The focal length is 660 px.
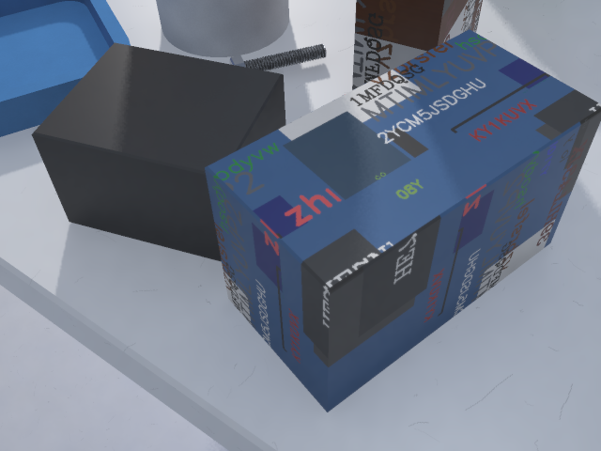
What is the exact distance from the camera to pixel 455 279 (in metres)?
0.230

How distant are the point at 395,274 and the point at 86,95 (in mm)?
150

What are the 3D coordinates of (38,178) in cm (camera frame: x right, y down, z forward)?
(-12.3, -2.2, 30.9)

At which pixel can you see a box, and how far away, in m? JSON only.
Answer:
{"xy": [154, 142], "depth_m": 0.246}

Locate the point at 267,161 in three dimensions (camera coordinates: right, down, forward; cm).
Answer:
(-1.0, -2.0, 20.8)

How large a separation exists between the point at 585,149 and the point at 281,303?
121 millimetres

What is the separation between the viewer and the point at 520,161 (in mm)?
205

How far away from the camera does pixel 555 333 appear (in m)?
0.248

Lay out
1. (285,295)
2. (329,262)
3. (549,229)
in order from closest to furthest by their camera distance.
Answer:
(329,262)
(285,295)
(549,229)

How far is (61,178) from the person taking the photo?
26.7 cm

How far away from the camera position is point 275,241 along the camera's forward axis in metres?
0.189

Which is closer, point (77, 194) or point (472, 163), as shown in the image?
point (472, 163)

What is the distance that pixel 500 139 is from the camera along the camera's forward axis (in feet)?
0.695

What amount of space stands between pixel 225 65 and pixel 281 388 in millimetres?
134

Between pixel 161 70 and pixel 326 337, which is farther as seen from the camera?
pixel 161 70

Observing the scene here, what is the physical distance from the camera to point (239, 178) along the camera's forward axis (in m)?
0.203

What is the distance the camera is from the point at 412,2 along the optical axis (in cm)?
28.6

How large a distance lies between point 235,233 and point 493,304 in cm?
10.9
